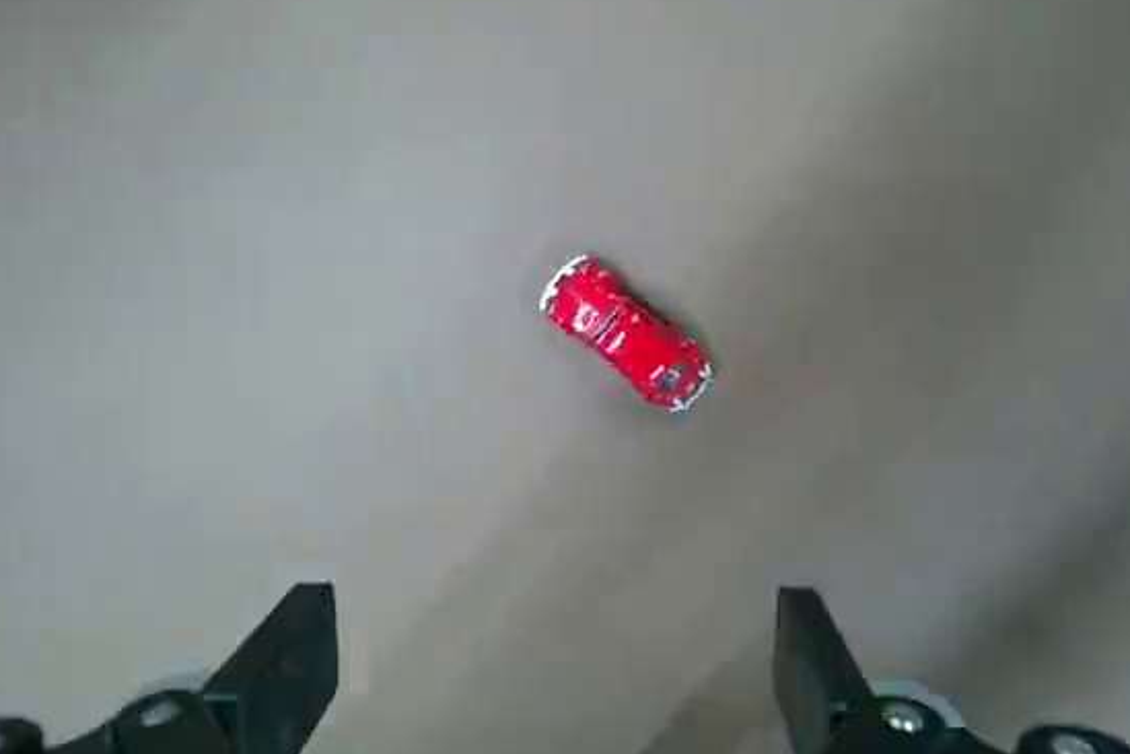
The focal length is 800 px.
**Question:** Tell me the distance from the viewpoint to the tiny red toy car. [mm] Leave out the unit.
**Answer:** 485

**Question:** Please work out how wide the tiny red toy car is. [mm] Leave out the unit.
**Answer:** 39

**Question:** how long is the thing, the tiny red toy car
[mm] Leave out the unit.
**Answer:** 118

